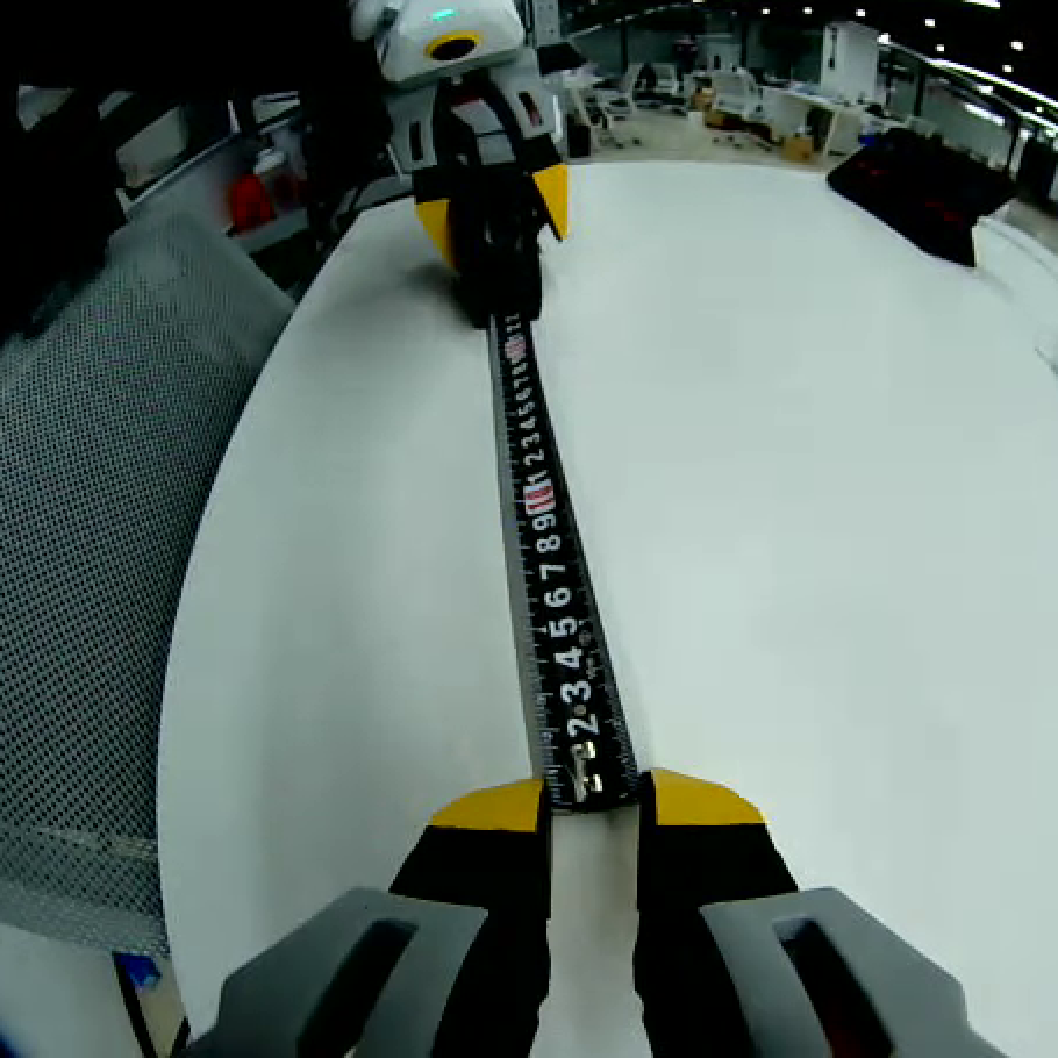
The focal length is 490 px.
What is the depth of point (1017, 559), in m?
0.152
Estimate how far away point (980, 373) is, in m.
0.218
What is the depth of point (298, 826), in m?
0.113
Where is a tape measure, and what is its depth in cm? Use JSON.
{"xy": [587, 766], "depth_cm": 11.6}
